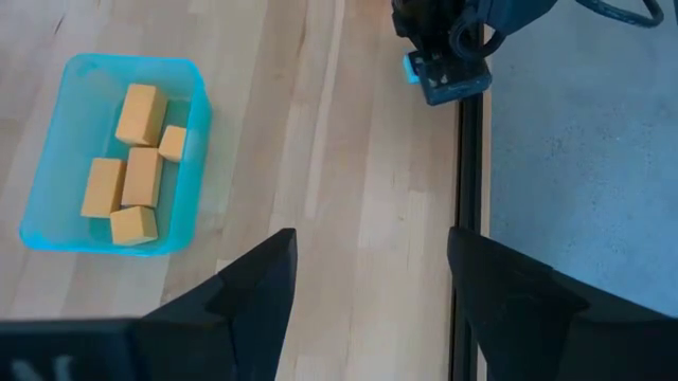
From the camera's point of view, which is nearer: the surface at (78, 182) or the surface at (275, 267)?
surface at (275, 267)
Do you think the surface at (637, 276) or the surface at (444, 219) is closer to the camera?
surface at (444, 219)
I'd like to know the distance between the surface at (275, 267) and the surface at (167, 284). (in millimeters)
311
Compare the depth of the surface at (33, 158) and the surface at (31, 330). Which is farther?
surface at (33, 158)
